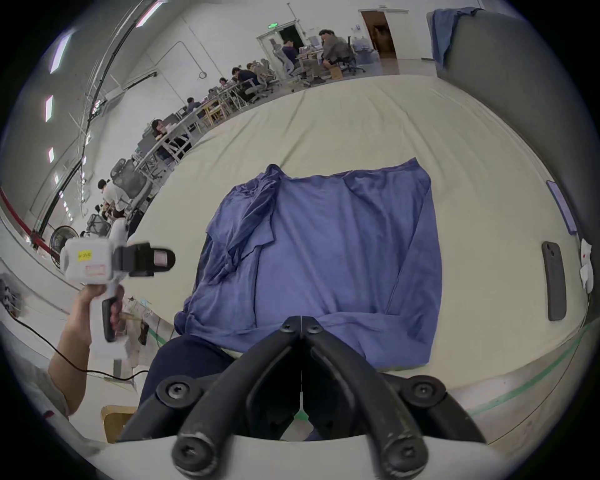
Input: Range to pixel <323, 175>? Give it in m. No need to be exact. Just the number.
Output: 0.39
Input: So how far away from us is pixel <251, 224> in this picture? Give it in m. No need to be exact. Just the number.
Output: 0.36
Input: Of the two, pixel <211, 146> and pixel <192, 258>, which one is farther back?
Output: pixel <211, 146>
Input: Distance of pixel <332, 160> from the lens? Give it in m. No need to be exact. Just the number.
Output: 0.41
